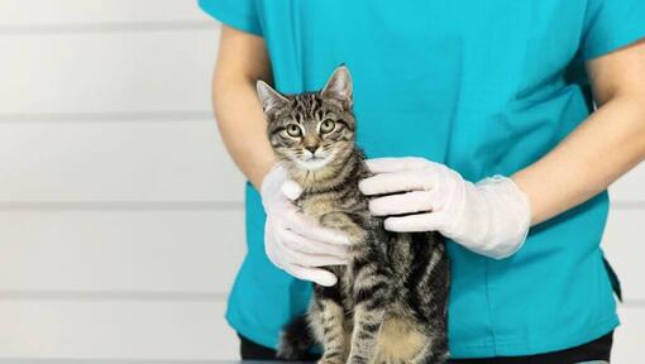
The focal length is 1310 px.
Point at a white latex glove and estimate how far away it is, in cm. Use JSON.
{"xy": [449, 205], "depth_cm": 142.9}
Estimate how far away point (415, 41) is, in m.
1.521
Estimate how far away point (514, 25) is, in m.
1.512
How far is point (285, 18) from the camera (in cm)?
158.9
